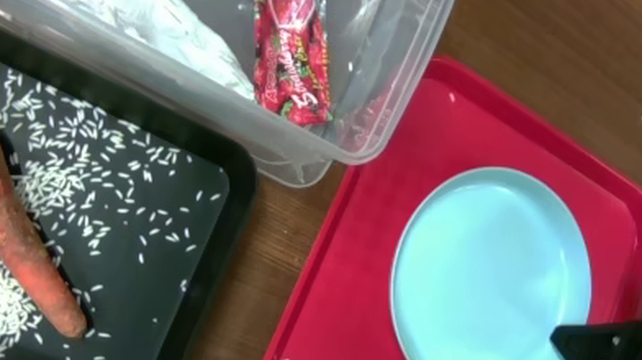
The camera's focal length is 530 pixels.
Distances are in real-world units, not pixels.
**How far is the spot at pixel 326,110 to the spot at pixel 233,251? Reply in plain English.**
Just about 0.118 metres.

**please estimate depth for the spot at pixel 418,157
Reply in plain English.**
Around 0.407 metres.

**I'd like the distance from the camera to the spot at pixel 326,110. Reply in plain English.**
The depth is 0.375 metres.

**So how far away from us is the spot at pixel 364,239 in this picture? Reply in plain English.**
It's roughly 0.386 metres from the lens.

